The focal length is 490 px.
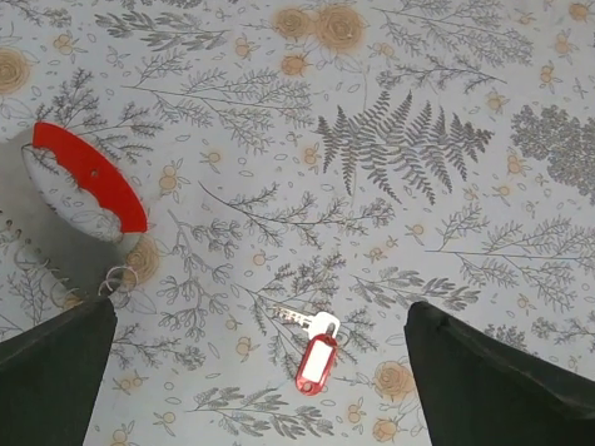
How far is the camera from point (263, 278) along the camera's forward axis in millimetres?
377

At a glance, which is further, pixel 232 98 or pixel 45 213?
pixel 232 98

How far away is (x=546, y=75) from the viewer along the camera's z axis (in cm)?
46.6

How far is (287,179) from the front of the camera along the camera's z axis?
15.66 inches

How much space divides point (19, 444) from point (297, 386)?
0.29 meters

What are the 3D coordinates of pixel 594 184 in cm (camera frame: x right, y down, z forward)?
(26.4, -3.4, 45.1)

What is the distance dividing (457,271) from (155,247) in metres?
0.24

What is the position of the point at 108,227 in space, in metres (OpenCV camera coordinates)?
(-0.144, 0.003, 0.363)

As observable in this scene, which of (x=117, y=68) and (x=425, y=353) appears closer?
(x=425, y=353)

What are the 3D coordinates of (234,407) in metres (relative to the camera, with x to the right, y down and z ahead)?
(-0.047, 0.138, 0.353)

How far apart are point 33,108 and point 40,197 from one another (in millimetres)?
72

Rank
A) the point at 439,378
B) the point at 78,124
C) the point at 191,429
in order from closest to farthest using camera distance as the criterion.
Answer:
1. the point at 439,378
2. the point at 191,429
3. the point at 78,124

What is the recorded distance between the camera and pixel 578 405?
77 millimetres

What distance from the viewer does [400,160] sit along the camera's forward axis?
420 millimetres

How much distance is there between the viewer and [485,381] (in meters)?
0.10

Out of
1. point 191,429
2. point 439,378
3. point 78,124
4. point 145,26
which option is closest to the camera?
point 439,378

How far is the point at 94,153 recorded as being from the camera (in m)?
0.37

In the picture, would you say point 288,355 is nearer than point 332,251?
Yes

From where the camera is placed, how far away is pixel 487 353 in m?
0.10

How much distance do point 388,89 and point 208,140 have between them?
0.534 feet

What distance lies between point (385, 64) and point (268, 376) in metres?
0.28

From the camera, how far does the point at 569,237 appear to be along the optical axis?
0.44m

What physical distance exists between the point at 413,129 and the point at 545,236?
0.479 ft
